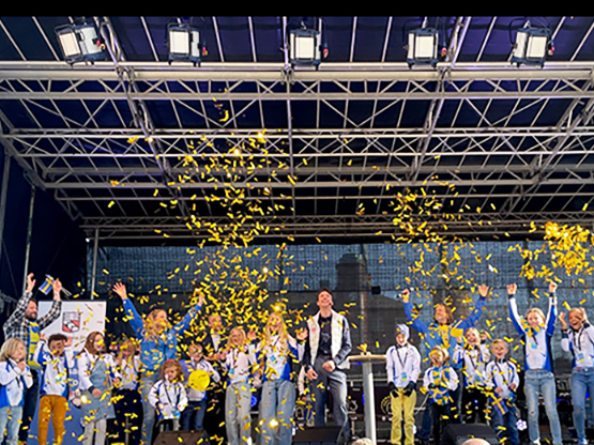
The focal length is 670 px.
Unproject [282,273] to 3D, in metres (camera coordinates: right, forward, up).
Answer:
(-0.33, 14.94, -1.13)

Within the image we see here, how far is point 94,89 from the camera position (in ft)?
31.7

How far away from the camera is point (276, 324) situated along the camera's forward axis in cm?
712

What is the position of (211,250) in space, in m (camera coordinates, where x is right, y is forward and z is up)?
(-1.94, 15.32, -0.64)

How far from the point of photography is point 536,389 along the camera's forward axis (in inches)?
287

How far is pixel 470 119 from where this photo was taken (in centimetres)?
1048

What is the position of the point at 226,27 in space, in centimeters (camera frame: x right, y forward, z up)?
(-84, 809, 234)

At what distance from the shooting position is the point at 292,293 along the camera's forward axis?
14.7 meters

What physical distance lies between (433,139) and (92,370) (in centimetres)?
657

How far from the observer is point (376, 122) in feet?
34.4

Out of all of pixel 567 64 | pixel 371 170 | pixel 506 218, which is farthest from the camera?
pixel 506 218

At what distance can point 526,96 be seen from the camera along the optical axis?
885 cm

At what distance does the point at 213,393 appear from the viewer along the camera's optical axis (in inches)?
352

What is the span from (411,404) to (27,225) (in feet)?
23.8

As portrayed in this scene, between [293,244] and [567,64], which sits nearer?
[567,64]

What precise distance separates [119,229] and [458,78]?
27.7 feet

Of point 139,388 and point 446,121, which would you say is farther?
point 446,121

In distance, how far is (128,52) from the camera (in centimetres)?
869

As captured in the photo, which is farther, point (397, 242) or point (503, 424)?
point (397, 242)

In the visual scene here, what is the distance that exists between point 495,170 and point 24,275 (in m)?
8.34

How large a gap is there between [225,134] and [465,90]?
3778 millimetres

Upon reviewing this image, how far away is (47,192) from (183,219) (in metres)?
2.86

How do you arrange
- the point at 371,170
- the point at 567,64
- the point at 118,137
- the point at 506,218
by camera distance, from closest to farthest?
the point at 567,64
the point at 118,137
the point at 371,170
the point at 506,218
